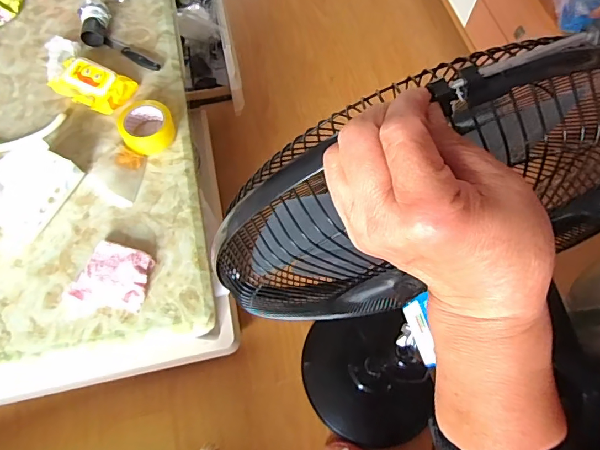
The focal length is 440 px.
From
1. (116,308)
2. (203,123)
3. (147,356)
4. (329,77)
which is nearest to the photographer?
(116,308)

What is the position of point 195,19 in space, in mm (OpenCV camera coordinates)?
(-302, -599, 1216)

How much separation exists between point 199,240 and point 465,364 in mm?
653

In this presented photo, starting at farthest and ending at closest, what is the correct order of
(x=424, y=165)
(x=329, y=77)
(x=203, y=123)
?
(x=329, y=77) > (x=203, y=123) > (x=424, y=165)

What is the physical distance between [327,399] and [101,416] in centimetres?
60.2

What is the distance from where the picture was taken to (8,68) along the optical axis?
96.0cm

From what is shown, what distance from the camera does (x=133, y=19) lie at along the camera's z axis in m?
1.01

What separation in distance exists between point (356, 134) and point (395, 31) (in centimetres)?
152.1

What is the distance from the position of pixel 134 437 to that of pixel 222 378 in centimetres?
28.4

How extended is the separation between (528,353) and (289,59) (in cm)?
147.6

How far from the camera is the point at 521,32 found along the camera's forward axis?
1.17 metres

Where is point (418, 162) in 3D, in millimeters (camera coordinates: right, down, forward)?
(49, -26, 182)

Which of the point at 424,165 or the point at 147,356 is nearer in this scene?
the point at 424,165

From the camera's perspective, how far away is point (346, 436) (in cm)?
111.9

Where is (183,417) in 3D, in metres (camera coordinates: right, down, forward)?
(-0.289, 0.471, 1.120)

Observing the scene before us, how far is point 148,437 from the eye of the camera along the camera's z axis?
1149mm

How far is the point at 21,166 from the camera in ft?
2.53

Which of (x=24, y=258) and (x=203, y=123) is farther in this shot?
(x=203, y=123)

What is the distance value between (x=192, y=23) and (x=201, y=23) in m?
0.03

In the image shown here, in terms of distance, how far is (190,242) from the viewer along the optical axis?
82.0 cm

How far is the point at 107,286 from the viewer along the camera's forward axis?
0.78 m

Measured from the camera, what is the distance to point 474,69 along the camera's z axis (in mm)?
215

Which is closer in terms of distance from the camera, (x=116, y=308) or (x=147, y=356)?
(x=116, y=308)
